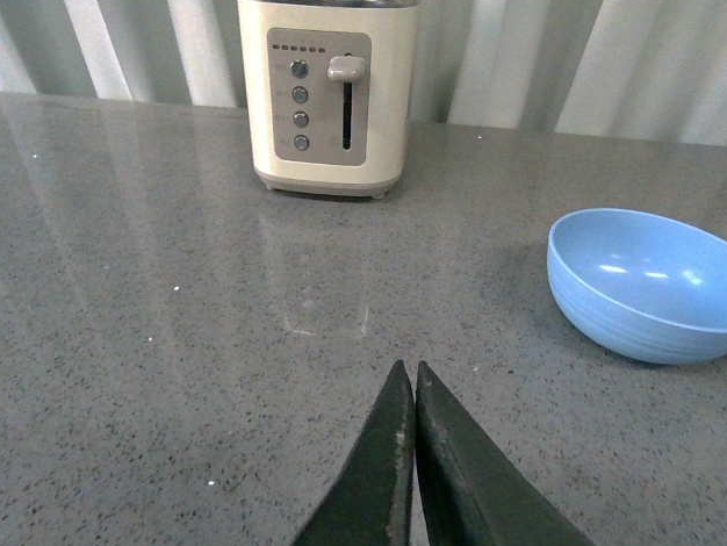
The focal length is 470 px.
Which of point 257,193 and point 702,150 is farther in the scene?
point 702,150

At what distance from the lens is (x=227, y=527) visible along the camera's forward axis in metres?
0.199

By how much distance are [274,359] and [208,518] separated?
0.099 metres

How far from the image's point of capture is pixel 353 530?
5.7 centimetres

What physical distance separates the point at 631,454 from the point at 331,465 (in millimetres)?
154

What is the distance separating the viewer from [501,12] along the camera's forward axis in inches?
22.99

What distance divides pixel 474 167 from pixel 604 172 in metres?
0.160

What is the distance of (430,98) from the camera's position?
2.215 ft

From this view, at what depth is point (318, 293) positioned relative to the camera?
339mm

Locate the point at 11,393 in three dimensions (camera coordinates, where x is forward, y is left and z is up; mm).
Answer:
(252, 196, -67)

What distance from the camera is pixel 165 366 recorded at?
0.273 metres

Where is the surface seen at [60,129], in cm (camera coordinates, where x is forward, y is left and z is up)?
(61.1, 40.2, 19.1)

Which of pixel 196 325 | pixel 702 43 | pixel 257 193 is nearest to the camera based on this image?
pixel 196 325

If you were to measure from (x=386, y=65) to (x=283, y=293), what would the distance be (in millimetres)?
202

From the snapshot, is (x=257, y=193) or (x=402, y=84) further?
(x=257, y=193)

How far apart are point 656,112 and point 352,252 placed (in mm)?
540

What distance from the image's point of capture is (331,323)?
311mm

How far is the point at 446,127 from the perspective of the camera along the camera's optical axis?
67.9 cm

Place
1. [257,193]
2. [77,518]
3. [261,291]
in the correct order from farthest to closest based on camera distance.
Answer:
1. [257,193]
2. [261,291]
3. [77,518]

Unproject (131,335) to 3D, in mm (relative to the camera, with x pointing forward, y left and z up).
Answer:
(294, 148, -40)

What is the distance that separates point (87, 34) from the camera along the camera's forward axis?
0.660 m

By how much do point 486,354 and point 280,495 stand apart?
0.492 feet

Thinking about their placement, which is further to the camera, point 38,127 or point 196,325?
point 38,127
